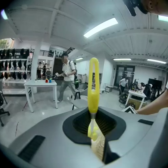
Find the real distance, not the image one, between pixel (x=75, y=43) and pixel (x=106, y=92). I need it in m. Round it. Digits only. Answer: 3.96
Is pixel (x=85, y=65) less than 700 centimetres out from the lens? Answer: Yes.
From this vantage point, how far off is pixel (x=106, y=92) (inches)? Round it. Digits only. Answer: 137
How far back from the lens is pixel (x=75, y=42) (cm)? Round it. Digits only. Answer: 239
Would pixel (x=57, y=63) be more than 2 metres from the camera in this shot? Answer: Yes.
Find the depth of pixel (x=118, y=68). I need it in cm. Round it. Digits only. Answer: 403
